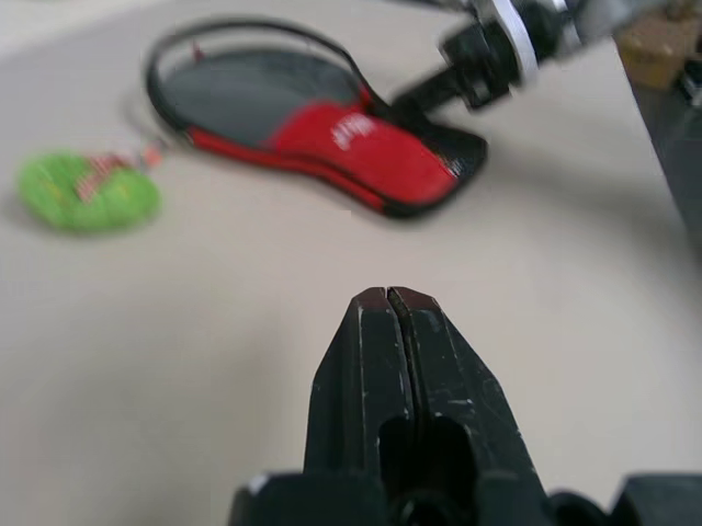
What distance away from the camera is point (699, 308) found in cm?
25.6

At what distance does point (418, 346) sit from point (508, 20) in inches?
11.21

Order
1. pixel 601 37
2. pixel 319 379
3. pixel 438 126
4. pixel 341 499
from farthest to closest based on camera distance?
pixel 438 126 > pixel 601 37 > pixel 319 379 > pixel 341 499

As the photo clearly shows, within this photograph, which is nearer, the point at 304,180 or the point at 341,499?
the point at 341,499

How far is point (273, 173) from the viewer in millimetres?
304

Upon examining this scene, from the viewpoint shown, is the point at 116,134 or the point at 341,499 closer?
the point at 341,499

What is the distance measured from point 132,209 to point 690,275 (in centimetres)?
35.1

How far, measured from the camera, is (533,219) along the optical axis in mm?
303

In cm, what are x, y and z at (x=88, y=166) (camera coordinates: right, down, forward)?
(-15.8, -6.1, 25.9)

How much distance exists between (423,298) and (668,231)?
0.316m

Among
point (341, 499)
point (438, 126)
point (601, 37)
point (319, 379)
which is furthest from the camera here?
point (438, 126)

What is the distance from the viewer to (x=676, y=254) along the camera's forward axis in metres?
0.293

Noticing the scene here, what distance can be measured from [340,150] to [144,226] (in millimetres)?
135

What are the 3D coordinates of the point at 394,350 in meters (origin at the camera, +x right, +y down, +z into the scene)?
(0.007, 0.014, 0.070)

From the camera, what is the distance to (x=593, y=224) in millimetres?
308

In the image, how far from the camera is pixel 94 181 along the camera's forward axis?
0.825 ft

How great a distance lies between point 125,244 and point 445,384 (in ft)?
0.724

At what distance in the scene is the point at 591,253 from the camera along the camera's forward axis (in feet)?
0.931

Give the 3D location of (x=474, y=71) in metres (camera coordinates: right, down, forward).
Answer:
(0.087, -0.137, 0.300)

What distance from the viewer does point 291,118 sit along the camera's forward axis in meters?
0.329

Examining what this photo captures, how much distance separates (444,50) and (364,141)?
8.6 centimetres

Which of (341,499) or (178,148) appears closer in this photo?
(341,499)

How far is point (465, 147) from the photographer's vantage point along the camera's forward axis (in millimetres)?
336
